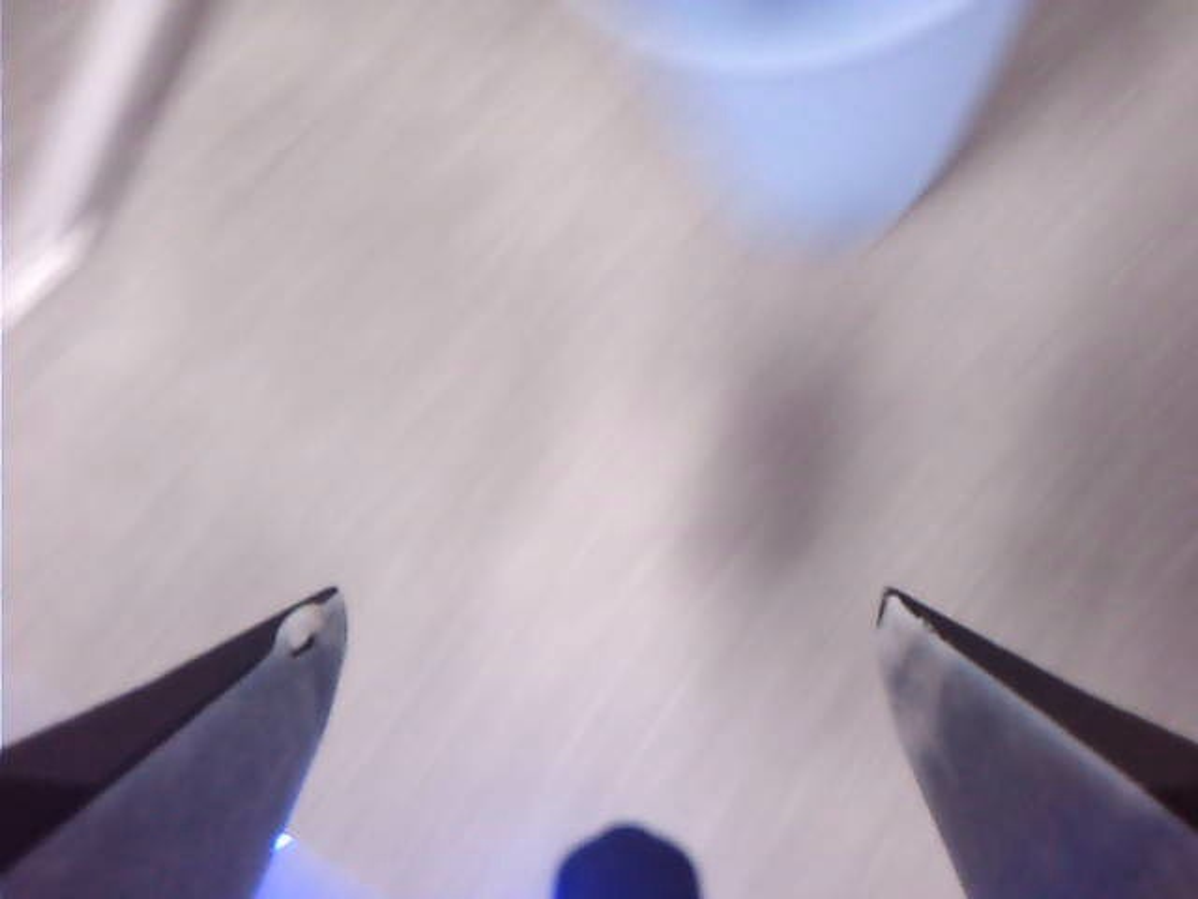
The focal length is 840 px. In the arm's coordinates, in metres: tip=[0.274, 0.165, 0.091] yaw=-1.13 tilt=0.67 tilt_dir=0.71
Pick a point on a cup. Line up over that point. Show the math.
Cup: pixel (824, 113)
Where the gripper would land: (677, 637)
Offset right in the picture ≈ 0.036 m
Offset up in the picture ≈ 0.071 m
Picture right, in the arm's axes = (cos(yaw), sin(yaw)) = (cos(-1.13), sin(-1.13)) = (0.427, -0.904)
Picture up, in the arm's axes = (-sin(yaw), cos(yaw)) = (0.904, 0.427)
Move = offset right × picture right + offset up × picture up = 0.036 × (0.427, -0.904) + 0.071 × (0.904, 0.427) = (0.080, -0.002) m
Goal = tip + move = (0.274, 0.165) + (0.080, -0.002) = (0.354, 0.163) m
Length of the move = √(0.080² + (-0.002)²) = 0.080 m
Lined up already (within 0.02 m)? 0.080 ≥ 0.02, so no
